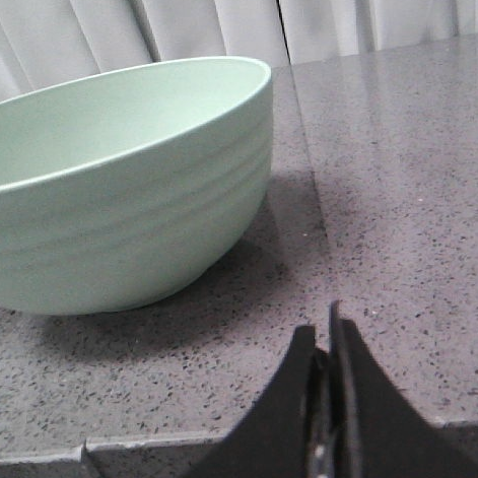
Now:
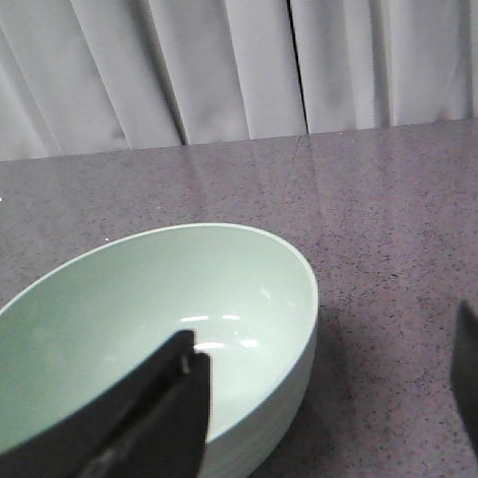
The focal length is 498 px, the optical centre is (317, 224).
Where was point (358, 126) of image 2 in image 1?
[341, 53]
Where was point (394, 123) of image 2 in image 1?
[378, 48]
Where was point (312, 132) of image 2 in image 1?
[294, 63]
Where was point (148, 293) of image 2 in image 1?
[100, 137]
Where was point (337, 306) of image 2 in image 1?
[312, 170]
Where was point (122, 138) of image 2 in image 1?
hidden
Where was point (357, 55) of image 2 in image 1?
out of view
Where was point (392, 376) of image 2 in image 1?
[367, 208]
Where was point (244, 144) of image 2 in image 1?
hidden
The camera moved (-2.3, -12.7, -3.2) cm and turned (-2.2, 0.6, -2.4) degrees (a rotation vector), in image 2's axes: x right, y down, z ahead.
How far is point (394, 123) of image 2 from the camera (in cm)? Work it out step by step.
In image 1: (378, 48)
Lens distortion: small
Corrected for the turn = (378, 48) rotated by (2.2, -0.6, 2.4) degrees = (381, 29)
Parallax in y = 29 - 123 = -94 px
Pixels from centre = 29 - 224 = -195 px
Depth = (focal length * move down - pixels from centre * move ahead) / parallax = (498 * (-12.7) - (-195) * (-3.2)) / (-94) = (-6324.6 - 624) / (-94) = -6948.6 / (-94) = 73.9 cm
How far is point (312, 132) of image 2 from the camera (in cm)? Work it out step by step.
In image 1: (294, 63)
Lens distortion: small
Corrected for the turn = (294, 63) rotated by (2.2, -0.6, 2.4) degrees = (296, 41)
Parallax in y = 41 - 132 = -91 px
Pixels from centre = 41 - 224 = -183 px
Depth = (focal length * move down - pixels from centre * move ahead) / parallax = (498 * (-12.7) - (-183) * (-3.2)) / (-91) = (-6324.6 - 585.6) / (-91) = -6910.2 / (-91) = 75.9 cm
